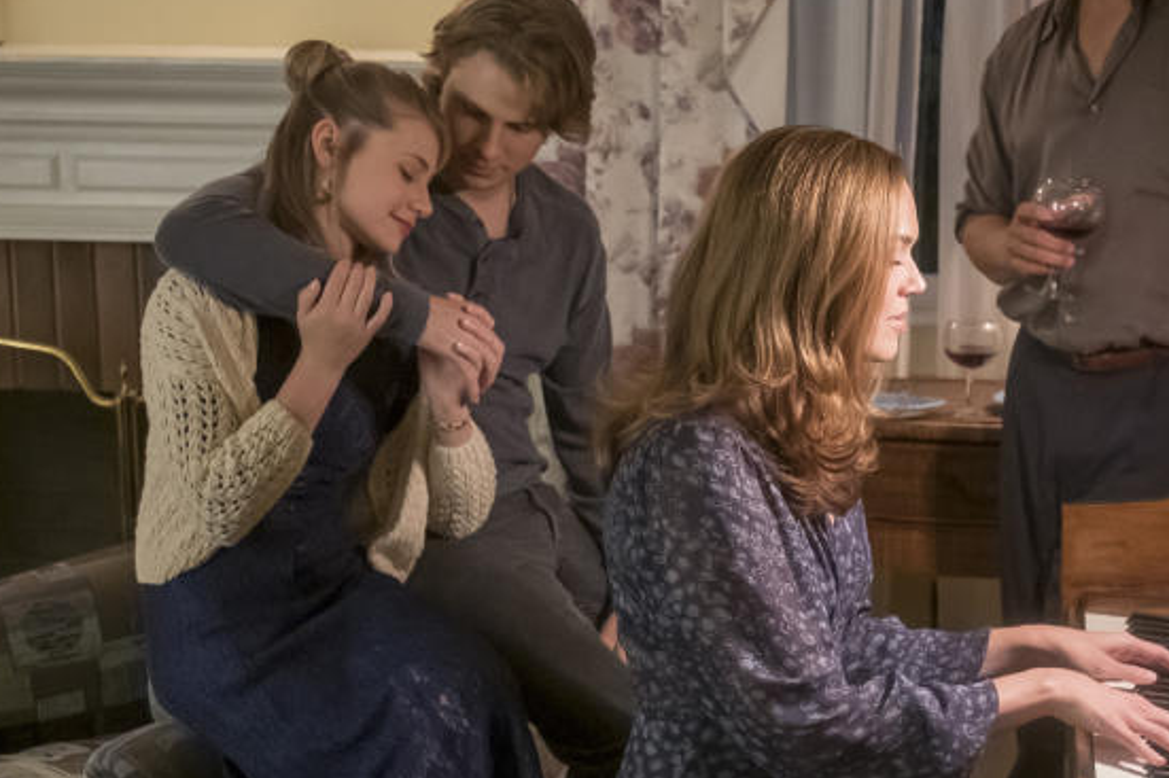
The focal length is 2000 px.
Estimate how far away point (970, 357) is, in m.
3.24
